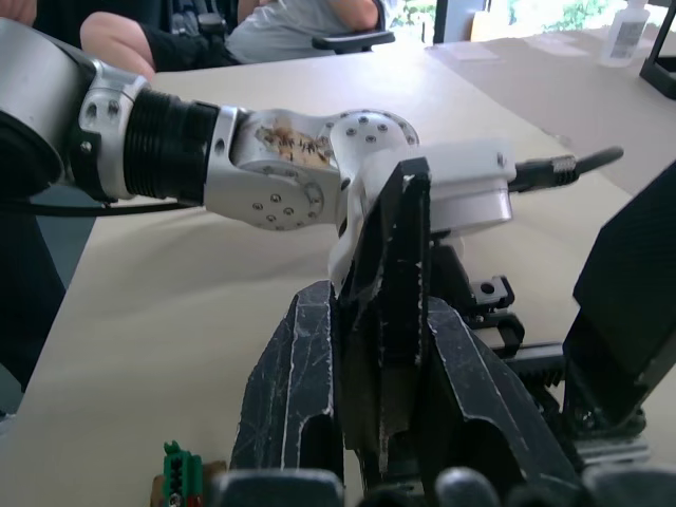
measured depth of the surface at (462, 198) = 0.124 metres
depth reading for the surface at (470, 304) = 0.162 metres
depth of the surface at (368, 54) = 0.604 metres
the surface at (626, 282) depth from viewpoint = 0.094 metres
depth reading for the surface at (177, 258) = 0.273 metres
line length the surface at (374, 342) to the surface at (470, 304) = 0.103 metres
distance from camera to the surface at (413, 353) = 0.068 metres
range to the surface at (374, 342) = 0.069 metres
